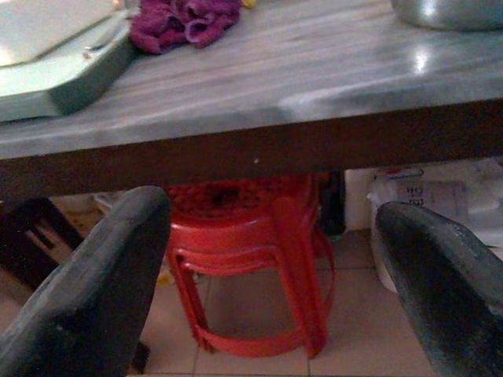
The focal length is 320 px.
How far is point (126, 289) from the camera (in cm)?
6.8
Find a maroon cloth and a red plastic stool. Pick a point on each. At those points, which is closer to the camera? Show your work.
Maroon cloth: pixel (167, 23), depth ≈ 38.0 cm
Red plastic stool: pixel (240, 227), depth ≈ 51.9 cm
Comparison: 38.0 < 51.9
Answer: maroon cloth
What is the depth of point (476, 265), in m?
0.063
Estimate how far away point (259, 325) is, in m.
0.845
